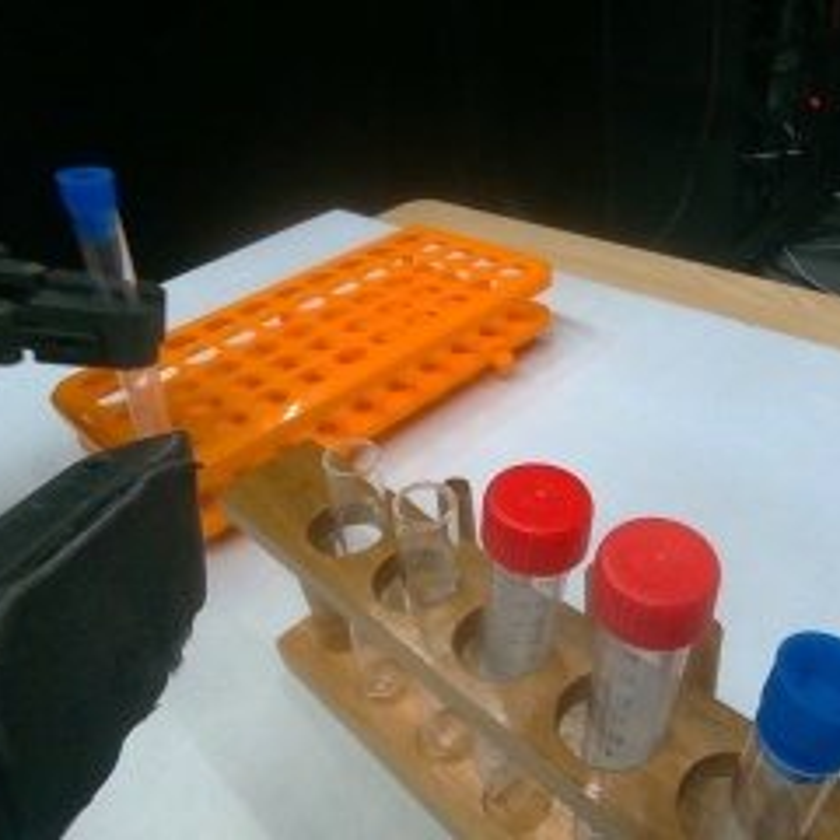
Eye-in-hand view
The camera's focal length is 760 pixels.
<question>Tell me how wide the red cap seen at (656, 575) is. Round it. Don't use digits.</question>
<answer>two centimetres</answer>
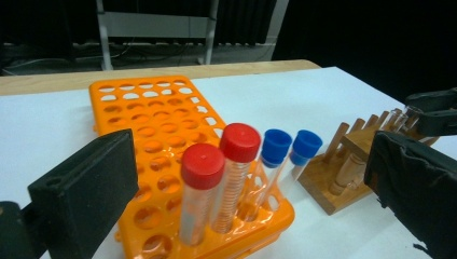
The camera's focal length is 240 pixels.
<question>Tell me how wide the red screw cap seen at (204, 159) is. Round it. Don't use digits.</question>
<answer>two centimetres</answer>
